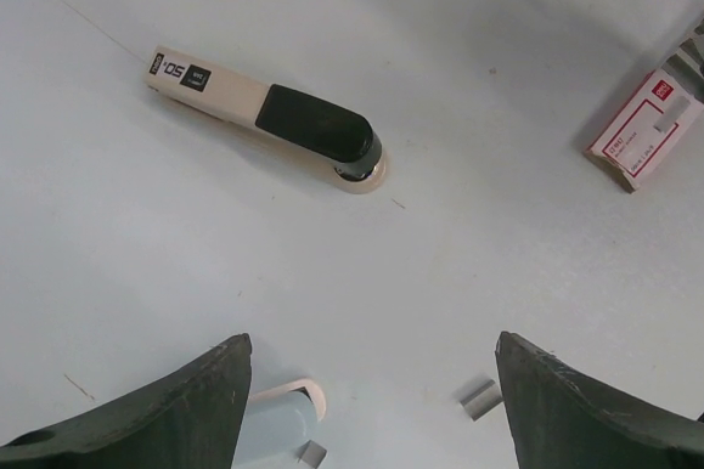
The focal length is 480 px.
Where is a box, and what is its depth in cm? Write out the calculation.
Pixel: (672, 95)
Opposite edges: (648, 74), (697, 116)
Span in pixels = sqrt((697 - 648)^2 + (116 - 74)^2) = 65 px
True span: about 3.8 cm
Depth = focal length * true span / span in pixels = 480 * 3.8 / 65 = 28.1 cm
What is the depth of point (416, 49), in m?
0.29
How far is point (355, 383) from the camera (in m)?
0.29
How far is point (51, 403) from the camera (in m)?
0.30
